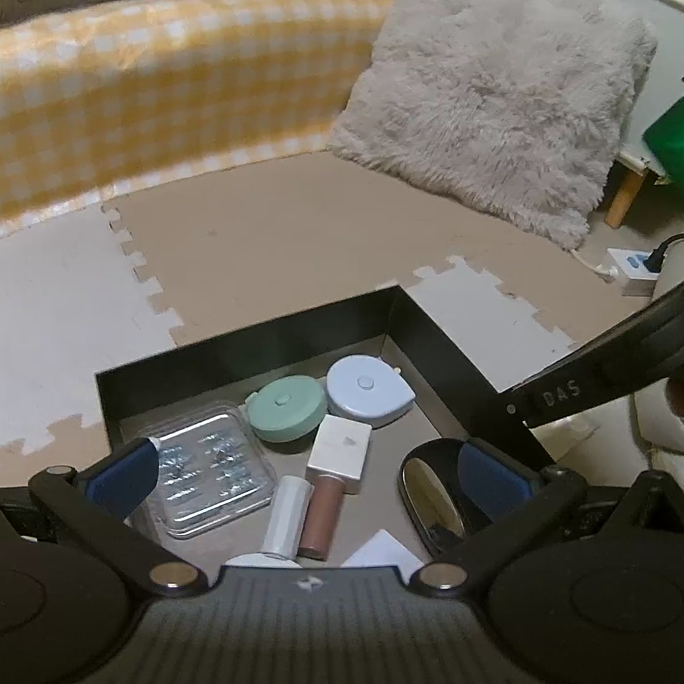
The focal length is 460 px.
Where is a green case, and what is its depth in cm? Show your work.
Position in the image: (288, 408)
Edges: (251, 425), (324, 393)
Size in pixels = √((324 − 251)² + (425 − 393)²) = 80 px
Physical size ≈ 4.9 cm
Distance = focal length × physical size ÷ size in pixels = 460 × 4.9 ÷ 80 = 28.2 cm
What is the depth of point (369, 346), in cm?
32.1
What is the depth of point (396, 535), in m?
0.241
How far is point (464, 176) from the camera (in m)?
0.499
